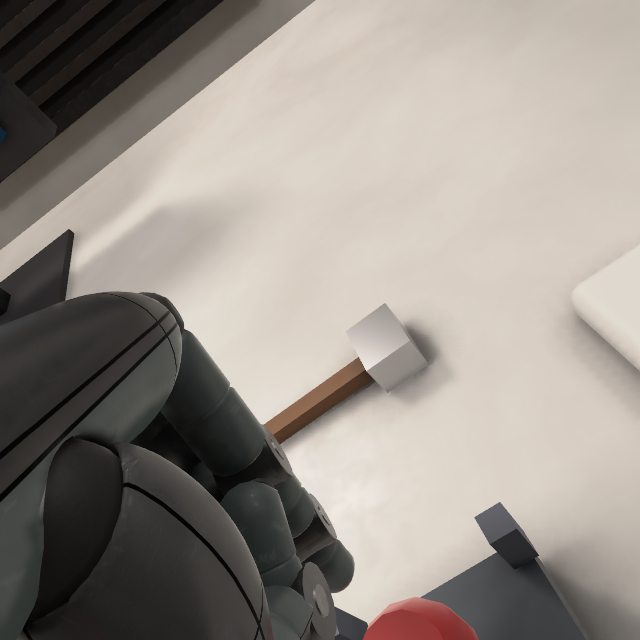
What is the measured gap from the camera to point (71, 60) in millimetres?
2108

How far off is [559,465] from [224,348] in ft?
1.322

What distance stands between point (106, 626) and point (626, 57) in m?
0.707

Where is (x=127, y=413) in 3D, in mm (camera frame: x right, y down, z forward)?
(-36, 17, 102)

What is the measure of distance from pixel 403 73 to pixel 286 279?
406 mm

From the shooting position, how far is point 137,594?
3.10 inches

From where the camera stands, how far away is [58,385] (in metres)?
0.088

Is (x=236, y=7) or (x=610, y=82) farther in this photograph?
(x=236, y=7)

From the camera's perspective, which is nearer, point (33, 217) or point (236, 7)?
point (236, 7)

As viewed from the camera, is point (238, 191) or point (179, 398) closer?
point (179, 398)

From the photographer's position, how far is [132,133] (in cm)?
240.7

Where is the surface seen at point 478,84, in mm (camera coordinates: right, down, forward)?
(207, -307, 711)

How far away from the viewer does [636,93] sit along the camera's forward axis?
0.549 meters

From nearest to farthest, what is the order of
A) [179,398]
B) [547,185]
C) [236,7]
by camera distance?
[179,398], [547,185], [236,7]

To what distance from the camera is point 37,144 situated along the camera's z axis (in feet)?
3.042

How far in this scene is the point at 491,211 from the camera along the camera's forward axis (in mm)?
557

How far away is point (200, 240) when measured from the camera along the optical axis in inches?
33.97

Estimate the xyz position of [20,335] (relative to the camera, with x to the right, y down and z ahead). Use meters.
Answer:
(-0.052, 0.003, 0.094)

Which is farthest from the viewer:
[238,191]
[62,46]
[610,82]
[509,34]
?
[62,46]

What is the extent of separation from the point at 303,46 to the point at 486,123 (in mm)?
652

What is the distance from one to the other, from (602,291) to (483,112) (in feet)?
1.168

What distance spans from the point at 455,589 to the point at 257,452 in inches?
8.71

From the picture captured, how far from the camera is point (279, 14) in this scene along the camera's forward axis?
90.26 inches
